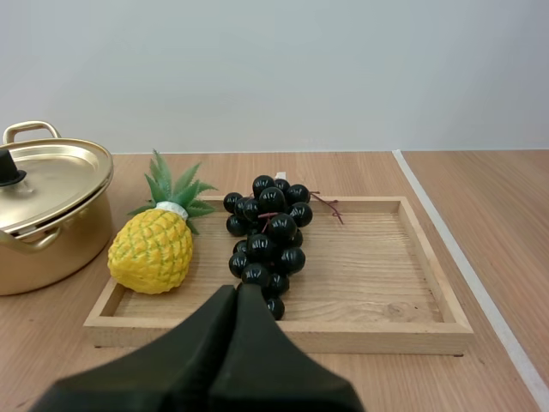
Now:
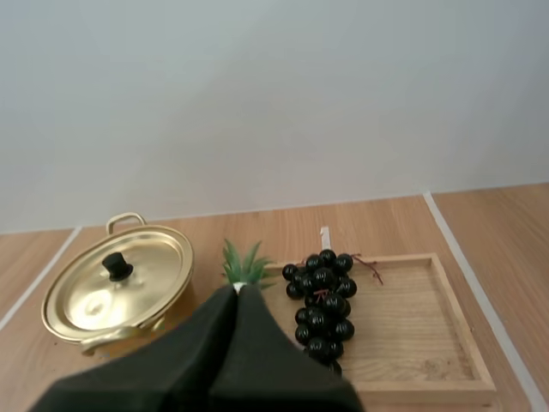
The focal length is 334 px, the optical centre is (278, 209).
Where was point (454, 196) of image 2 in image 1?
[424, 155]
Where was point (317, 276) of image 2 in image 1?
[265, 196]
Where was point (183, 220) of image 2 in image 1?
[116, 156]
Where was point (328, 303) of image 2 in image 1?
[276, 225]
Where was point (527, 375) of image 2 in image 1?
[503, 324]
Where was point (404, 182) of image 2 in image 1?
[373, 134]
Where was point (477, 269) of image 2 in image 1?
[448, 220]
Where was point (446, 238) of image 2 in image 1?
[415, 190]
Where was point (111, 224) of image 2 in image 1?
[11, 131]
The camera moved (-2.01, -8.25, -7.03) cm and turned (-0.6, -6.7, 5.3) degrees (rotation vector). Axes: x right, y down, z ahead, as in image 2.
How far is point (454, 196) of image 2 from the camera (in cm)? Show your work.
In image 1: (424, 155)
Lens distortion: small
With the camera's turn undone = (424, 155) rotated by (0.6, 6.7, -5.3) degrees = (467, 132)
Shift in y = 132 − 196 = -64 px
Pixels from centre = 132 − 209 = -77 px
Depth = (focal length × move down − pixels from centre × move ahead) ÷ shift = (334 × (-8.25) − (-77) × (-7.03)) ÷ (-64) = (-2755.5 − 541.31) ÷ (-64) = -3296.81 ÷ (-64) = 51.5 cm
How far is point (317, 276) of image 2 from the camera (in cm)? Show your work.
In image 1: (265, 196)
Lens distortion: small
With the camera's turn undone = (265, 196) rotated by (0.6, 6.7, -5.3) degrees = (303, 192)
Shift in y = 192 − 276 = -84 px
Pixels from centre = 192 − 209 = -17 px
Depth = (focal length × move down − pixels from centre × move ahead) ÷ shift = (334 × (-8.25) − (-17) × (-7.03)) ÷ (-84) = (-2755.5 − 119.51) ÷ (-84) = -2875.01 ÷ (-84) = 34.2 cm
